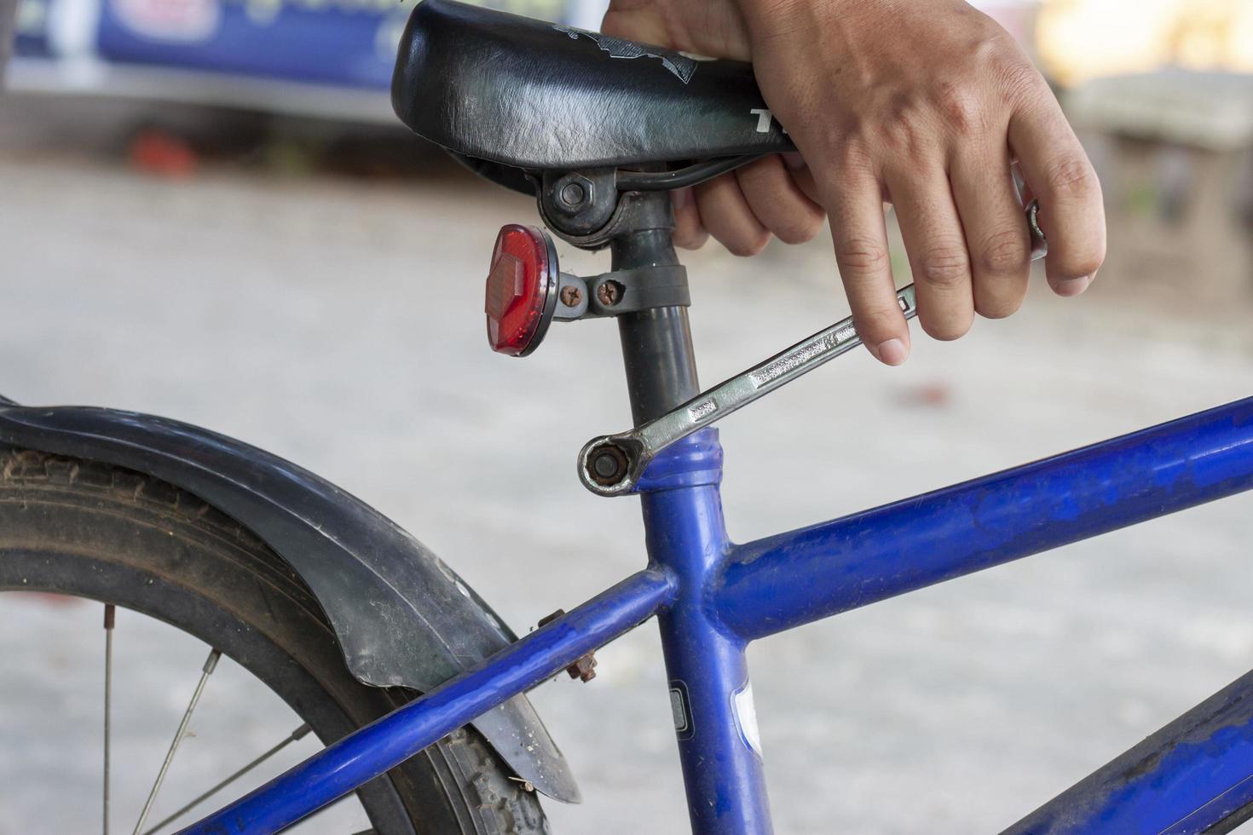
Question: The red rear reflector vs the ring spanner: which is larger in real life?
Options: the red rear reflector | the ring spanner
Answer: the ring spanner

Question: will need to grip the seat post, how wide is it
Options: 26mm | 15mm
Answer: 26mm

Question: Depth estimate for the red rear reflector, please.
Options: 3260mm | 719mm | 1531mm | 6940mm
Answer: 719mm

